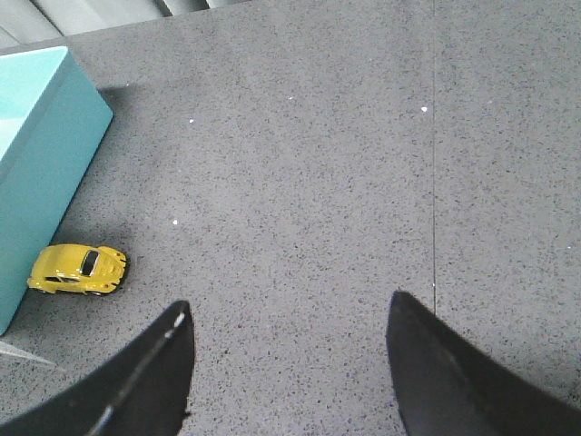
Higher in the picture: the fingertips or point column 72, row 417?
the fingertips
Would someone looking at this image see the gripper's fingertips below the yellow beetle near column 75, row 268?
yes
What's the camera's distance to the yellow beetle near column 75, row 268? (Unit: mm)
423
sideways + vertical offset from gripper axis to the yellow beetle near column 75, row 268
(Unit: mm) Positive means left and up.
(204, -131)
